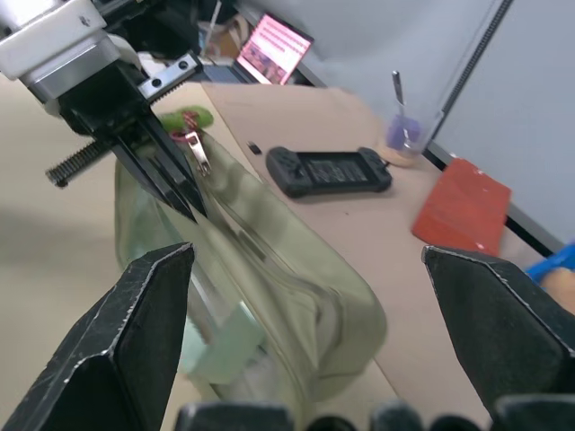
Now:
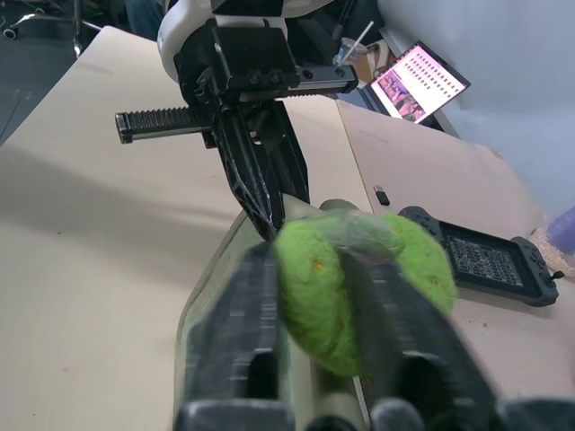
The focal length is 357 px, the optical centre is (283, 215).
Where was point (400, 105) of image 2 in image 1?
[265, 70]
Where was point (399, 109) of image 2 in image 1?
[265, 74]
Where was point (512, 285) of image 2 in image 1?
[359, 182]
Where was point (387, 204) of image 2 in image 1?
[259, 152]
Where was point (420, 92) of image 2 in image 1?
[277, 55]
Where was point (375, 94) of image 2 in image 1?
[242, 67]
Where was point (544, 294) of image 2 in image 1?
[381, 181]
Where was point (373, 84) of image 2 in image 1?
[238, 59]
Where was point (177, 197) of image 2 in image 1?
[86, 192]
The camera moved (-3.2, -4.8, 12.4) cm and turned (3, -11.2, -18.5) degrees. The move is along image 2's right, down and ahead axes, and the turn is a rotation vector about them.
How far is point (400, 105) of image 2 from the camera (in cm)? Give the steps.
Same point in image 1: (265, 70)
Lens distortion: small
Without the rotation = (265, 70) rotated by (-3, 11.2, 18.5) degrees = (378, 101)
Disparity in x = 378 - 400 = -22 px
Pixels from centre = 378 - 283 = 95 px
Depth = (focal length · move right - pixels from centre · move ahead) / disparity = (357 · (-3.2) - 95 · 12.4) / (-22) = (-1142.4 - 1178) / (-22) = -2320.4 / (-22) = 105.5 cm
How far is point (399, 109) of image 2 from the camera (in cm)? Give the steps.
Same point in image 1: (265, 74)
Lens distortion: small
Without the rotation = (265, 74) rotated by (-3, 11.2, 18.5) degrees = (377, 105)
Disparity in x = 377 - 399 = -22 px
Pixels from centre = 377 - 283 = 94 px
Depth = (focal length · move right - pixels from centre · move ahead) / disparity = (357 · (-3.2) - 94 · 12.4) / (-22) = (-1142.4 - 1165.6) / (-22) = -2308 / (-22) = 104.9 cm
